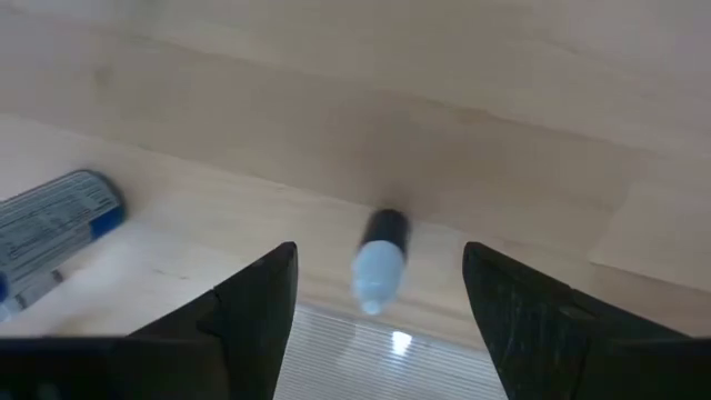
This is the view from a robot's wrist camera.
| the small pale bottle at column 378, row 265 observed depth (cm) | 12.2 |
| further back: point column 386, row 110 or point column 39, row 68 | point column 39, row 68 |
| straight-line distance point column 217, row 308 to the small pale bottle at column 378, row 265 (cm) | 6.6 |
| distant one of point column 217, row 308, point column 541, row 263 | point column 541, row 263 |
| distance from point column 39, row 68 to point column 572, row 37 (cm) | 21.2 |
| distance from camera to point column 132, row 23 (cm) | 13.9 |
| depth of point column 483, row 240 (cm) | 14.6 |
